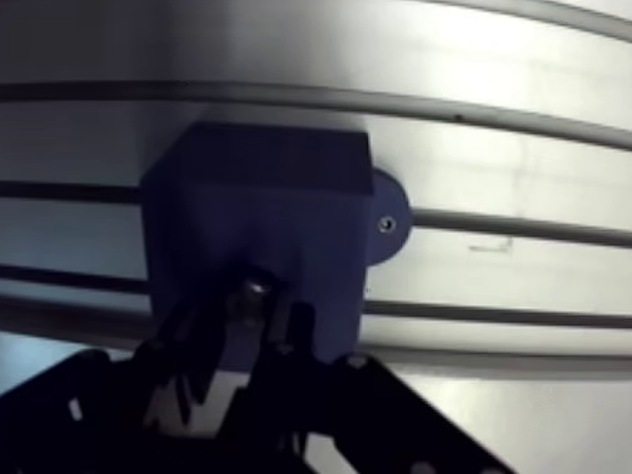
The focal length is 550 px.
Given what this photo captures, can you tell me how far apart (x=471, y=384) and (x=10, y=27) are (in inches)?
11.33

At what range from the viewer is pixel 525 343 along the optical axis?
27.1cm

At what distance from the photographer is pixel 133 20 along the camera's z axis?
0.208 metres

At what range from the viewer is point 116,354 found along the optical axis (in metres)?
0.271

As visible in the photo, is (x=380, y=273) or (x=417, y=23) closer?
(x=417, y=23)

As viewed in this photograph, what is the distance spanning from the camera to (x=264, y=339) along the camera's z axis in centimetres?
15.4

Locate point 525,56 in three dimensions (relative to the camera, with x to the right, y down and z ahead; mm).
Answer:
(86, -76, 206)

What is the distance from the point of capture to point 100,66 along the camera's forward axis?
21.7 centimetres

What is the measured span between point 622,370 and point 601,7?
19.8cm

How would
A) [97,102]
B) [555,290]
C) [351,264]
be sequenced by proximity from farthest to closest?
[555,290] > [97,102] > [351,264]

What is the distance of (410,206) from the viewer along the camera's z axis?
0.229m

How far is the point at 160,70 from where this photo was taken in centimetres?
21.7

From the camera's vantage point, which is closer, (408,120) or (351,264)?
(351,264)

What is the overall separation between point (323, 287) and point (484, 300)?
115 millimetres

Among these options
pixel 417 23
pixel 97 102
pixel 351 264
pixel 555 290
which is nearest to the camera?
pixel 351 264

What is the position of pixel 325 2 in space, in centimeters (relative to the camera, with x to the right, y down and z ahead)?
(0.3, -9.3, 20.2)

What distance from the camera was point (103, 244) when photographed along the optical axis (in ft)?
0.841

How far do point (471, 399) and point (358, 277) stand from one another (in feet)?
0.468

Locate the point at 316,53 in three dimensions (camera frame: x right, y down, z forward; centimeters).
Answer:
(0.0, -7.4, 21.2)

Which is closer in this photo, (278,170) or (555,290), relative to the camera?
(278,170)

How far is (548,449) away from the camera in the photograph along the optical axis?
29.4 cm

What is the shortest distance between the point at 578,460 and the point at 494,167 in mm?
207

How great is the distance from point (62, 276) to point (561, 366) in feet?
0.901
